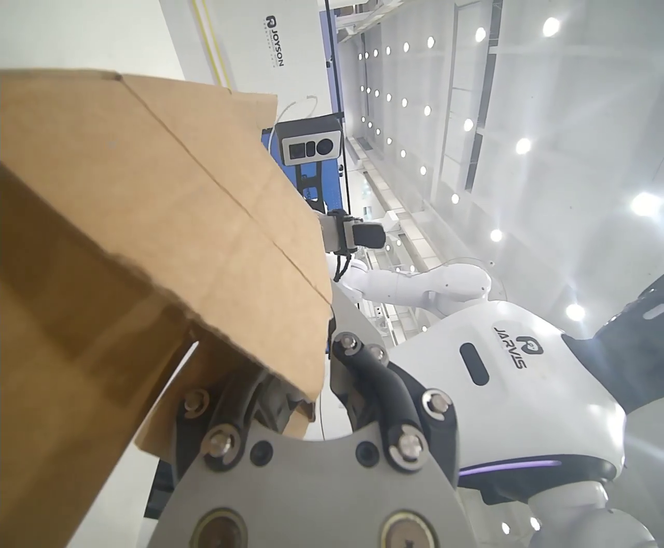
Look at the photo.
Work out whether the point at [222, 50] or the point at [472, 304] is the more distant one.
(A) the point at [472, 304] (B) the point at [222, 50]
B
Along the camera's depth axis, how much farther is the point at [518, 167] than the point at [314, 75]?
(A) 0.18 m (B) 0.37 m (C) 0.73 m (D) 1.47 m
D
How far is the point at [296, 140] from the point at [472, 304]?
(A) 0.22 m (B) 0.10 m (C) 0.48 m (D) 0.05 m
C
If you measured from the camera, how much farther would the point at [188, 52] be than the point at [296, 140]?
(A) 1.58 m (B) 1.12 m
A
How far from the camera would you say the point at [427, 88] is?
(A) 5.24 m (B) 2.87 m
A
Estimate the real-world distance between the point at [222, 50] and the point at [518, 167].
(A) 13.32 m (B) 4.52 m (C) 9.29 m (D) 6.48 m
B
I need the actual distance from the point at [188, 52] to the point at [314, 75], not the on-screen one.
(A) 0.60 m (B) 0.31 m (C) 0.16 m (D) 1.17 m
D
